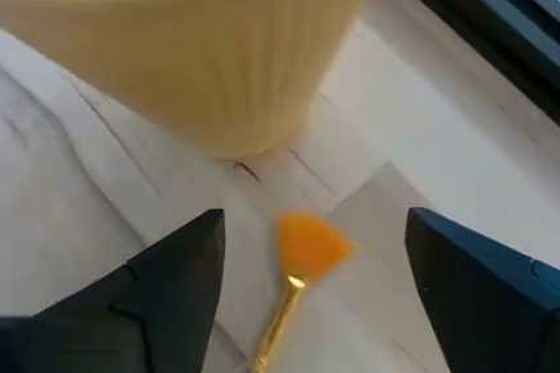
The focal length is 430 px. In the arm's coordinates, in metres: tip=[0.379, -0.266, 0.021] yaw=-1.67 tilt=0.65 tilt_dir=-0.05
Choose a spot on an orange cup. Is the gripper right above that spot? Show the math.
Orange cup: pixel (157, 30)
Spot straight below the gripper: (322, 239)
Gap right in the image ≈ -0.023 m
Gap up in the image ≈ 0.015 m
Image right, in the arm's axes = (cos(yaw), sin(yaw)) = (cos(-1.67), sin(-1.67)) = (-0.099, -0.995)
Image up, in the arm's axes = (-sin(yaw), cos(yaw)) = (0.995, -0.099)
Move = gap right * image right + gap up * image up = -0.023 * (-0.099, -0.995) + 0.015 * (0.995, -0.099) = (0.017, 0.021) m
Target = tip + move = (0.379, -0.266) + (0.017, 0.021) = (0.396, -0.245) m
Distance to move = sqrt(0.017^2 + 0.021^2) = 0.027 m
Lined up (within 0.02 m)? 0.027 >= 0.02, so no
